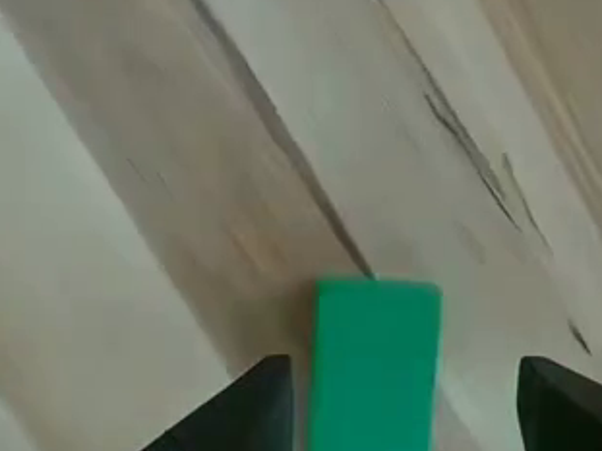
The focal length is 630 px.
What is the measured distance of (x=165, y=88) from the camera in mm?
158

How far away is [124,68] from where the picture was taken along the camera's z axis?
15.8 centimetres

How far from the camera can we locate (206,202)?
0.522 feet

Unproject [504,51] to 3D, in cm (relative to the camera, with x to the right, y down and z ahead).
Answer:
(5.0, -4.2, 15.4)

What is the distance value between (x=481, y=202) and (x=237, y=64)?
0.07 meters

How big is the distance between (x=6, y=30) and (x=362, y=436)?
0.13 metres

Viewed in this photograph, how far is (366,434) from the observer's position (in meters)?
0.14

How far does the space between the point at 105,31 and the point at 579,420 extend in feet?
0.44

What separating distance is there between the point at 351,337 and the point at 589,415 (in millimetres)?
69

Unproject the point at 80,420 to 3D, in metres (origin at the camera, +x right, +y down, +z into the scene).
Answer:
(-0.056, 0.050, 0.163)

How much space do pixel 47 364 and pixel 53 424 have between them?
0.051 ft

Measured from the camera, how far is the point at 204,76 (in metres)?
0.16

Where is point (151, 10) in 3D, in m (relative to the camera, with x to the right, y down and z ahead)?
(-0.034, -0.050, 0.157)

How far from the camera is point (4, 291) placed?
0.16 meters

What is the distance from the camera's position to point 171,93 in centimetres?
15.8

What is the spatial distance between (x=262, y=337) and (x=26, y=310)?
5.9 cm

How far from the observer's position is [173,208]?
15.9 centimetres

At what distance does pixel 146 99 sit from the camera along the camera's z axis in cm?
15.8
